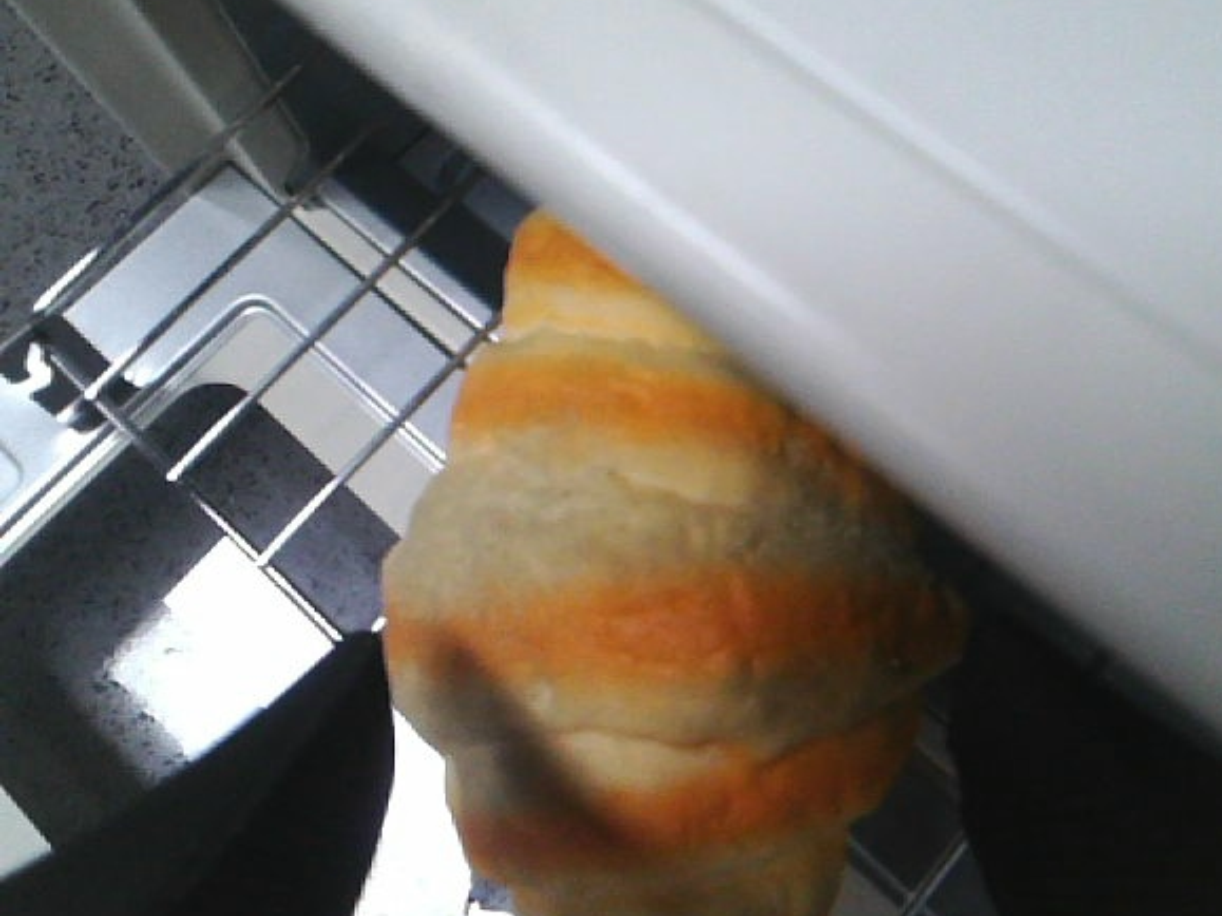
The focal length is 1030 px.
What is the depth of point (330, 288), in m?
0.234
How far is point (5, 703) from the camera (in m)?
0.225
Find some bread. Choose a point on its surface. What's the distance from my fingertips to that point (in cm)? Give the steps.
Where the fingertips would meet: at (689, 697), depth ≈ 11.7 cm
Bread: at (667, 630), depth ≈ 11.5 cm
Forward = object depth − fingertip depth = 11.5 − 11.7 = -0.2 cm
Right of the fingertips ≈ -0.2 cm
Down from the fingertips ≈ -0.8 cm
Total distance = √(forward² + right² + down²) = √((-0.2)² + (-0.2)² + (-0.8)²) = 0.8 cm
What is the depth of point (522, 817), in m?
0.118
